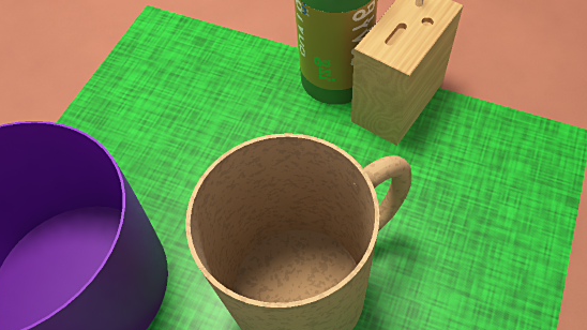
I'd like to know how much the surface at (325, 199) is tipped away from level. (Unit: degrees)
89
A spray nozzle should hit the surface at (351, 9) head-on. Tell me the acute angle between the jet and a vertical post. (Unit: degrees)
89
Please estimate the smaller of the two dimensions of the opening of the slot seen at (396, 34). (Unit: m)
0.005
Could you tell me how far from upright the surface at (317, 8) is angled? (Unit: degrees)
1
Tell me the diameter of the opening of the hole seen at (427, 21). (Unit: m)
0.007
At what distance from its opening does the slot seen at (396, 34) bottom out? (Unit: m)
0.004
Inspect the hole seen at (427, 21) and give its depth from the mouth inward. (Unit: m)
0.003
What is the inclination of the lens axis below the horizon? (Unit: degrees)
58
